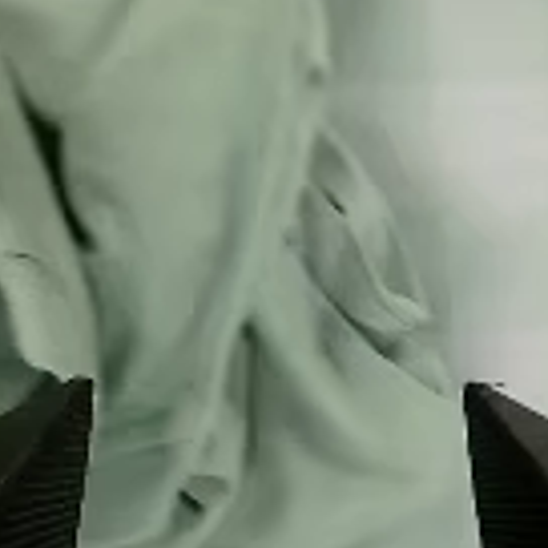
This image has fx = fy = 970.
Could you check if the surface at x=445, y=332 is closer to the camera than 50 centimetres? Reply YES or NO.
YES

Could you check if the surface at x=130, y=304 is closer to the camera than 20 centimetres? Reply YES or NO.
NO

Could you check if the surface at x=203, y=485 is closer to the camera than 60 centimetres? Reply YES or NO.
YES

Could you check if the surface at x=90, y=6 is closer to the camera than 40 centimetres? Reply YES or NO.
YES

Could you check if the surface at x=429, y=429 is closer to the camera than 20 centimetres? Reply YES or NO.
NO

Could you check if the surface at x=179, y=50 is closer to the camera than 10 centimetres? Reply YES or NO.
NO

